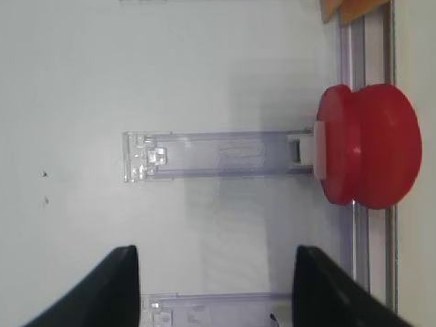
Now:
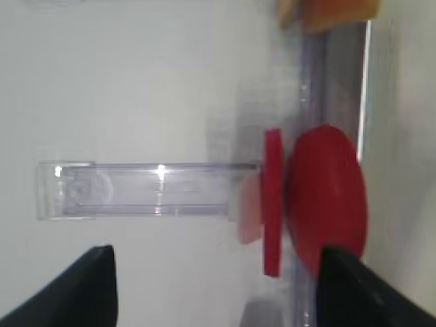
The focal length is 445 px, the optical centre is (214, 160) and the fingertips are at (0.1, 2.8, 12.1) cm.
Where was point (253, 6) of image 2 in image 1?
[299, 7]
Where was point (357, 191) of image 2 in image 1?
[414, 130]
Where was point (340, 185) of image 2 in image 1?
[401, 122]
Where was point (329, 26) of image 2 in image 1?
[371, 10]
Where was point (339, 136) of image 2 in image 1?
[394, 89]
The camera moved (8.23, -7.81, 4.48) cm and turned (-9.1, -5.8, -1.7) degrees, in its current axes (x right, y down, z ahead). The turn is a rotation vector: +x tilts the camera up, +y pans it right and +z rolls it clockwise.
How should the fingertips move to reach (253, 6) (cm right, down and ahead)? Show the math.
In image 1: (299, 7)
Lens distortion: small
Without the rotation = (299, 7) rotated by (9.1, 5.8, 1.7) degrees = (361, -79)
Parallax in x = 361 - 253 = 108 px
Pixels from centre = 361 - 214 = 147 px
Depth = (focal length * move right - pixels from centre * move ahead) / parallax = (445 * 8.23 - 147 * 4.48) / 108 = (3662.35 - 658.56) / 108 = 3003.79 / 108 = 27.8 cm
Right of the camera = (x - centre x) * depth / focal length = (253 - 214) * 27.8 / 445 = 2.4 cm
Down from the camera = (y - centre y) * depth / focal length = (6 - 160) * 27.8 / 445 = -9.6 cm
Offset = (right, down, depth) - fingertips = (2.4, -9.6, 27.8) - (0.1, 2.8, 12.1) = (2.3, -12.4, 15.7) cm
Between the fingers? no
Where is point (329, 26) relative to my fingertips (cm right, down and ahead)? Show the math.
In image 1: (371, 10)
Lens distortion: small
Without the rotation = (371, 10) rotated by (9.1, 5.8, 1.7) degrees = (444, -77)
Parallax in x = 444 - 329 = 115 px
Pixels from centre = 444 - 214 = 230 px
Depth = (focal length * move right - pixels from centre * move ahead) / parallax = (445 * 8.23 - 230 * 4.48) / 115 = (3662.35 - 1030.4) / 115 = 2631.95 / 115 = 22.9 cm
Right of the camera = (x - centre x) * depth / focal length = (329 - 214) * 22.9 / 445 = 5.9 cm
Down from the camera = (y - centre y) * depth / focal length = (26 - 160) * 22.9 / 445 = -6.9 cm
Offset = (right, down, depth) - fingertips = (5.9, -6.9, 22.9) - (0.1, 2.8, 12.1) = (5.8, -9.7, 10.8) cm
Between the fingers? no
